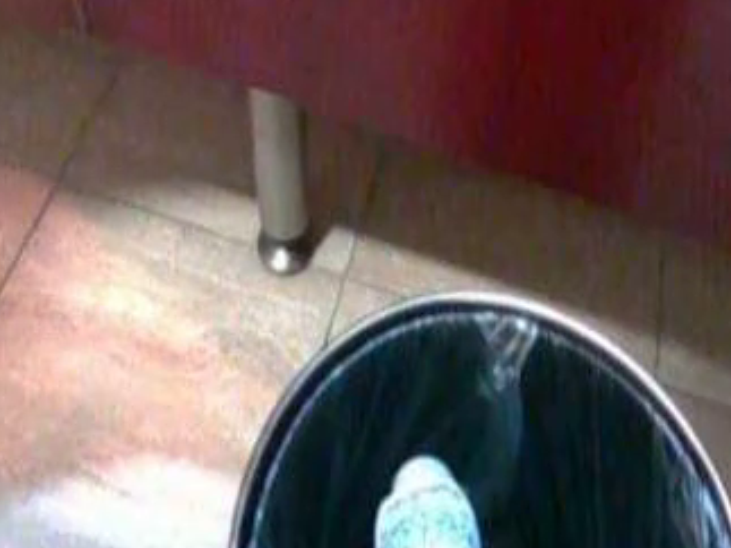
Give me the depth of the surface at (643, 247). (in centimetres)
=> 76.8 centimetres.
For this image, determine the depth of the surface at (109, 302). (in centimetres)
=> 70.9 centimetres.
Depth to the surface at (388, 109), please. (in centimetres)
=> 53.3 centimetres.
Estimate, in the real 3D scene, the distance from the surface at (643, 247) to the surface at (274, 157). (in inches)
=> 15.3 inches.
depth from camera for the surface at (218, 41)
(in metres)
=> 0.546 metres.
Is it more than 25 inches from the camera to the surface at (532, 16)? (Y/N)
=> N.
